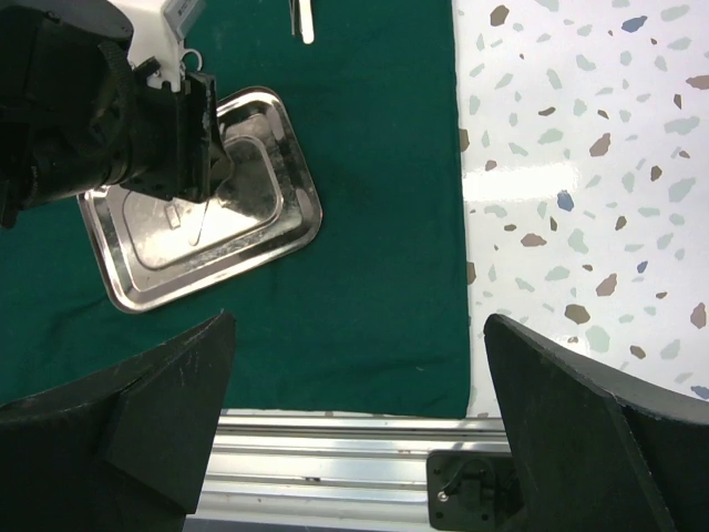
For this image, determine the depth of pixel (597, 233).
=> ~37.0 centimeters
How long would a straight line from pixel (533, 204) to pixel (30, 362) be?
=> ~55.2 centimeters
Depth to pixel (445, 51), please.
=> ~38.9 centimeters
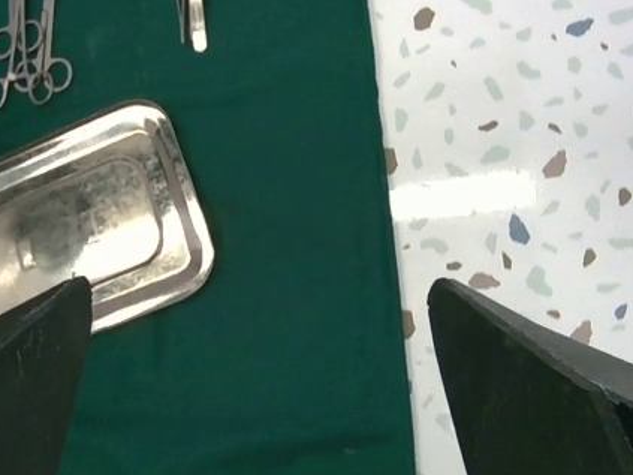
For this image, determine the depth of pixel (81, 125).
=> ~46.4 centimeters
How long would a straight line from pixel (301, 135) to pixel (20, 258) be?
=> ~24.8 centimeters
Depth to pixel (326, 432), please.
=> ~42.2 centimeters
